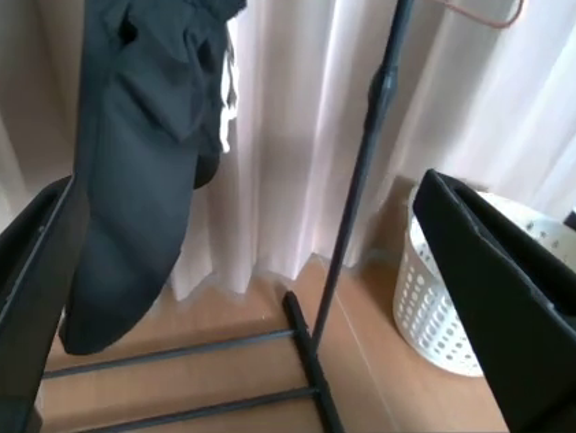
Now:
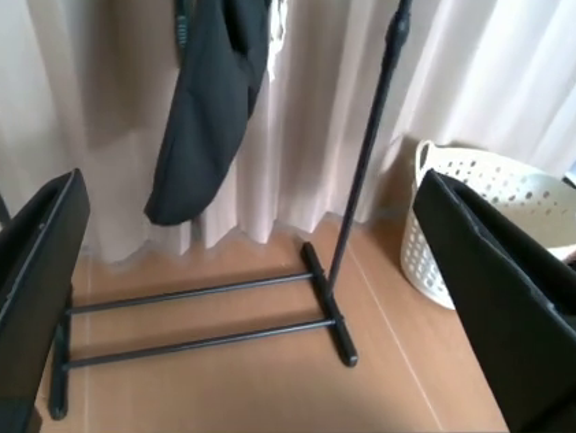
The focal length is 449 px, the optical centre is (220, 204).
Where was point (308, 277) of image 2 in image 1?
[290, 334]
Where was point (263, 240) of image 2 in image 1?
[241, 289]
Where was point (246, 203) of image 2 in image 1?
[222, 246]
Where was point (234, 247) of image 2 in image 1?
[209, 298]
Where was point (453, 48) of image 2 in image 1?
[450, 84]
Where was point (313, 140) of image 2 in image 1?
[293, 187]
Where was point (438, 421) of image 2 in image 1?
out of view
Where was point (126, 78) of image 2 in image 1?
[72, 127]
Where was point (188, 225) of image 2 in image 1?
hidden
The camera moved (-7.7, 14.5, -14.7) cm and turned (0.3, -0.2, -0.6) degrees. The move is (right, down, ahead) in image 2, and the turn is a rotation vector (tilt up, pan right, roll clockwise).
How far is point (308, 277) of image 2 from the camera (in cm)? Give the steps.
In image 1: (290, 334)
Lens distortion: small
Without the rotation = (290, 334) rotated by (-0.3, 0.2, 0.6) degrees = (290, 337)
Shift in y = 337 - 277 = 60 px
Pixels from centre = 337 - 204 = 133 px
Depth = (focal length × move down - pixels from centre × move ahead) / shift = (449 × 14.5 - 133 × (-14.7)) / 60 = (6510.5 - (-1955.1)) / 60 = 8465.6 / 60 = 141.1 cm
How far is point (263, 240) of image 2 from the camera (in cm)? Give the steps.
In image 1: (241, 289)
Lens distortion: small
Without the rotation = (241, 289) rotated by (-0.3, 0.2, 0.6) degrees = (242, 292)
Shift in y = 292 - 240 = 52 px
Pixels from centre = 292 - 204 = 88 px
Depth = (focal length × move down - pixels from centre × move ahead) / shift = (449 × 14.5 - 88 × (-14.7)) / 52 = (6510.5 - (-1293.6)) / 52 = 7804.1 / 52 = 150.1 cm
